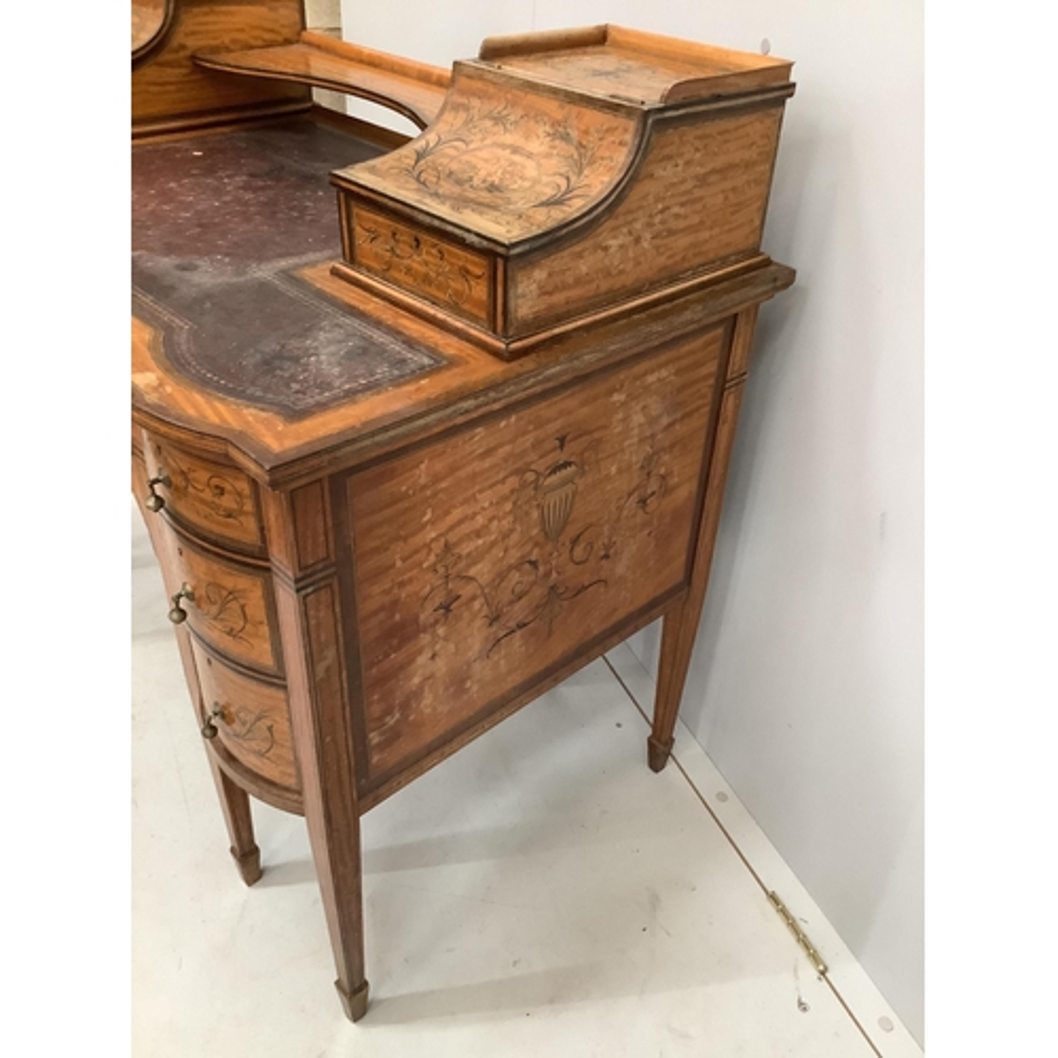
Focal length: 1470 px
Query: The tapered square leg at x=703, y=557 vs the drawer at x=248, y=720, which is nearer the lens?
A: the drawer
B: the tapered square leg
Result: A
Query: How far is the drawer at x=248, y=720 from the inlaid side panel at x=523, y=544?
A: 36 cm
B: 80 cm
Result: A
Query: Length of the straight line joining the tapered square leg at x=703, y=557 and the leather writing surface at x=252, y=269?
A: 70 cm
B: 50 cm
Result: A
